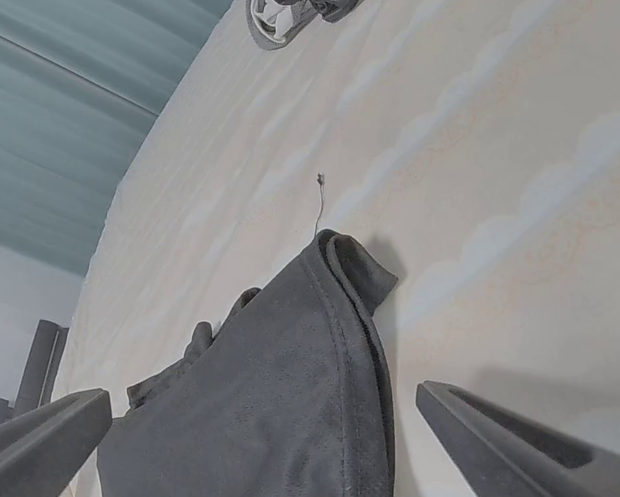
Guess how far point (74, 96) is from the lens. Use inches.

53.7 inches

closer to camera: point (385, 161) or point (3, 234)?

point (385, 161)

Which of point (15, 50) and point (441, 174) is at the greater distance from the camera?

point (15, 50)

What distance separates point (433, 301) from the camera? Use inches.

5.4 inches

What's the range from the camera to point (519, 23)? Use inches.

5.4 inches

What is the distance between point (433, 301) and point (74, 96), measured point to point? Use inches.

75.1 inches

